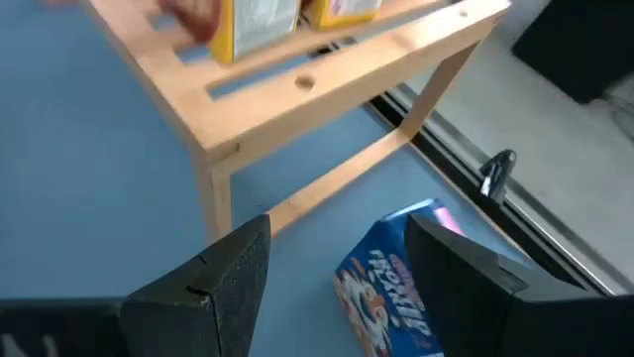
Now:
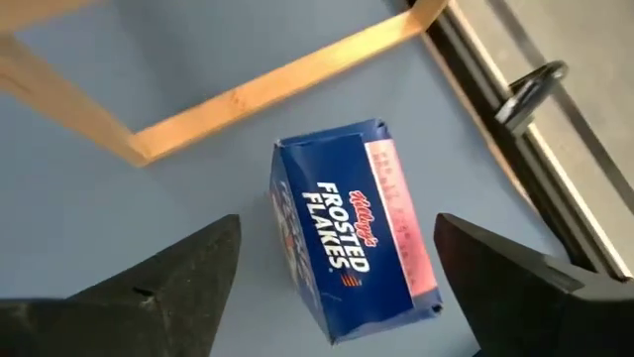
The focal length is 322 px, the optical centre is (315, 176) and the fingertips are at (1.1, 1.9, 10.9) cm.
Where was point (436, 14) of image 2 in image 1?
[418, 128]
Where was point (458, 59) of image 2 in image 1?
[441, 157]
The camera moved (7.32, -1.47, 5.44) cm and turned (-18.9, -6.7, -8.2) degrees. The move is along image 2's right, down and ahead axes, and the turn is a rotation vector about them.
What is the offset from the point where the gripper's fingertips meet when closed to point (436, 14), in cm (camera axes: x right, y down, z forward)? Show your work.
In image 1: (418, 128)
Lens distortion: small
Corrected for the turn = (418, 128) rotated by (18.9, 6.7, 8.2) degrees = (491, 25)
Parallax in x = 491 - 436 = 55 px
Pixels from centre = 491 - 315 = 176 px
Depth = (focal length · move right - pixels from centre · move ahead) / parallax = (322 · 7.32 - 176 · 5.44) / 55 = (2357.04 - 957.44) / 55 = 1399.6 / 55 = 25.4 cm
Right of the camera = (x - centre x) · depth / focal length = (436 - 315) · 25.4 / 322 = 9.5 cm
Down from the camera = (y - centre y) · depth / focal length = (14 - 176) · 25.4 / 322 = -12.8 cm
From the fingertips = (right, down, depth) - fingertips = (9.5, -12.8, 25.4) - (1.1, 1.9, 10.9) = (8.4, -14.7, 14.5) cm
Between the fingers? no
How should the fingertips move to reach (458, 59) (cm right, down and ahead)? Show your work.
In image 1: (441, 157)
Lens distortion: small
Corrected for the turn = (441, 157) rotated by (18.9, 6.7, 8.2) degrees = (508, 64)
Parallax in x = 508 - 458 = 50 px
Pixels from centre = 508 - 315 = 193 px
Depth = (focal length · move right - pixels from centre · move ahead) / parallax = (322 · 7.32 - 193 · 5.44) / 50 = (2357.04 - 1049.92) / 50 = 1307.12 / 50 = 26.1 cm
Right of the camera = (x - centre x) · depth / focal length = (458 - 315) · 26.1 / 322 = 11.6 cm
Down from the camera = (y - centre y) · depth / focal length = (59 - 176) · 26.1 / 322 = -9.5 cm
From the fingertips = (right, down, depth) - fingertips = (11.6, -9.5, 26.1) - (1.1, 1.9, 10.9) = (10.5, -11.4, 15.2) cm
Between the fingers? no
